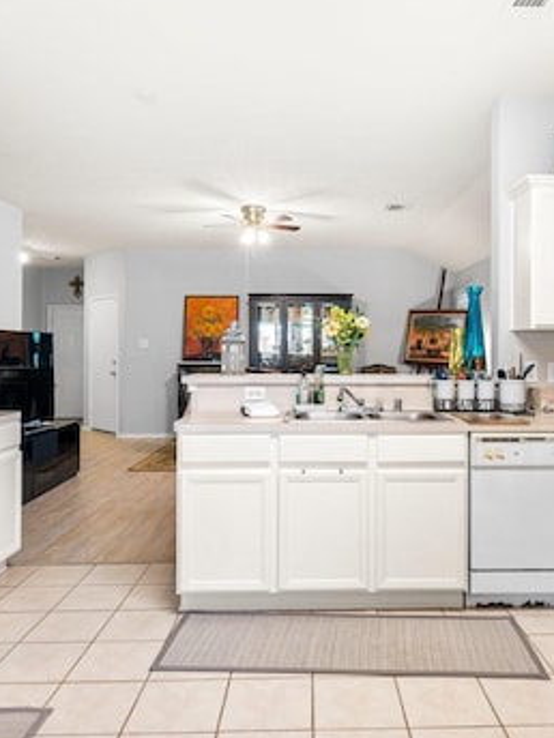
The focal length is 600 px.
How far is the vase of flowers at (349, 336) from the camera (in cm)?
335.4
